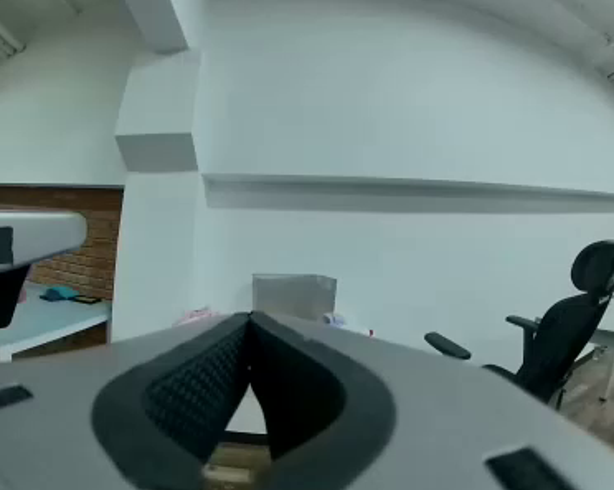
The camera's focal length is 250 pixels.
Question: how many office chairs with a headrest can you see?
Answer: There is one.

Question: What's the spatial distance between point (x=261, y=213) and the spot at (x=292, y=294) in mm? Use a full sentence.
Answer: The actual distance between point (x=261, y=213) and the spot at (x=292, y=294) is close to 466mm.

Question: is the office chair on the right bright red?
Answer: no, it's black

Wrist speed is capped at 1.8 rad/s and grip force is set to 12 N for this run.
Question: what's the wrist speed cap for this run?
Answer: The wrist speed cap is 1.8 rad/s.

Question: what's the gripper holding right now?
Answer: nothing visible

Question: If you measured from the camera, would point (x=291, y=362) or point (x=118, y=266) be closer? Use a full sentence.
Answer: Of point (x=291, y=362) and point (x=118, y=266), the camera is closer to point (x=291, y=362).

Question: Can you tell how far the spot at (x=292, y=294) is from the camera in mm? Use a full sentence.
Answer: From the look of it, the spot at (x=292, y=294) is 1051mm from the camera.

